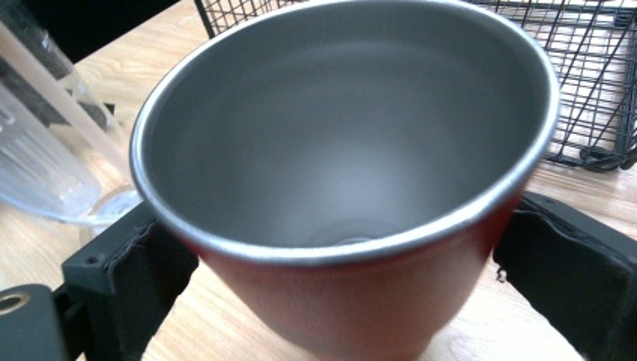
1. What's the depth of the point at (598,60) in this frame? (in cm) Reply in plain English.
The point at (598,60) appears at a camera distance of 25.7 cm.
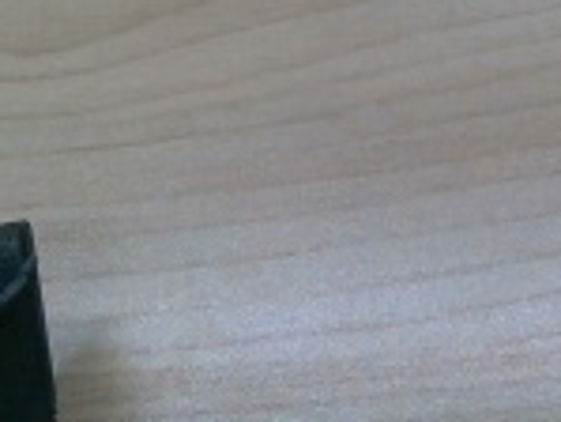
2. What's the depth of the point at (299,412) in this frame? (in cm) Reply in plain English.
The point at (299,412) appears at a camera distance of 10.1 cm.
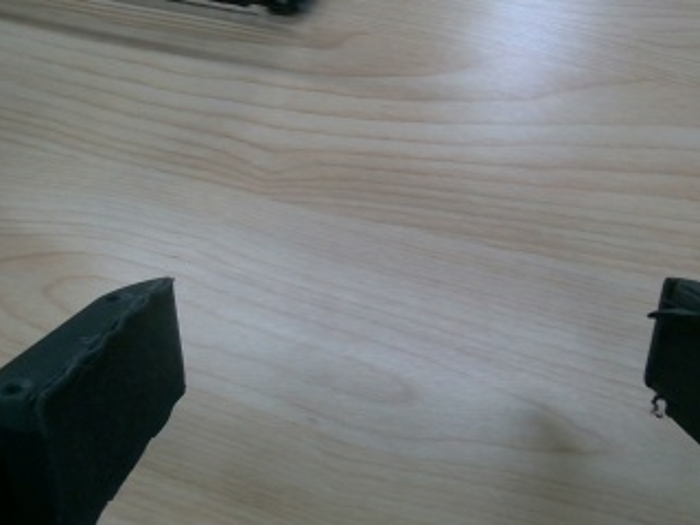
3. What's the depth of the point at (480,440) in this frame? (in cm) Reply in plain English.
The point at (480,440) appears at a camera distance of 11.1 cm.
